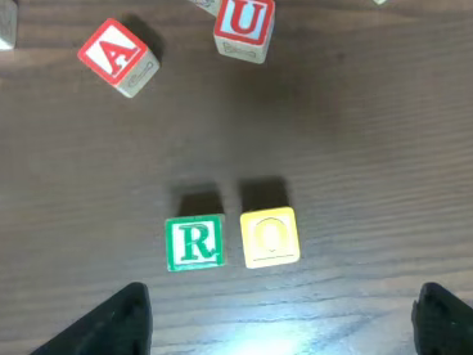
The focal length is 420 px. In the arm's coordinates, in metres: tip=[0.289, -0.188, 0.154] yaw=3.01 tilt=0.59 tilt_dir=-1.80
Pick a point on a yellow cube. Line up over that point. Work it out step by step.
Yellow cube: at (269, 225)
Spot straight below the gripper: (260, 254)
Gap right in the picture ≈ 0.004 m
Gap up in the picture ≈ 0.016 m
Picture right, in the arm's axes = (cos(yaw), sin(yaw)) = (cos(3.01), sin(3.01)) = (-0.991, 0.131)
Picture up, in the arm's axes = (-sin(yaw), cos(yaw)) = (-0.131, -0.991)
Move = gap right × picture right + gap up × picture up = 0.004 × (-0.991, 0.131) + 0.016 × (-0.131, -0.991) = (-0.006, -0.015) m
Target = tip + move = (0.289, -0.188) + (-0.006, -0.015) = (0.283, -0.203) m
Distance to move = √((-0.006)² + (-0.015)²) = 0.016 m
Already lined up (within 0.02 m)? 0.016 < 0.02, so yes
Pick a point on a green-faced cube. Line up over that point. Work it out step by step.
Green-faced cube: at (192, 232)
Spot straight below the gripper: (260, 254)
Gap right in the picture ≈ -0.038 m
Gap up in the picture ≈ 0.012 m
Picture right, in the arm's axes = (cos(yaw), sin(yaw)) = (cos(3.01), sin(3.01)) = (-0.991, 0.131)
Picture up, in the arm's axes = (-sin(yaw), cos(yaw)) = (-0.131, -0.991)
Move = gap right × picture right + gap up × picture up = -0.038 × (-0.991, 0.131) + 0.012 × (-0.131, -0.991) = (0.036, -0.017) m
Target = tip + move = (0.289, -0.188) + (0.036, -0.017) = (0.325, -0.205) m
Distance to move = √(0.036² + (-0.017)²) = 0.040 m
Already lined up (within 0.02 m)? 0.040 ≥ 0.02, so no
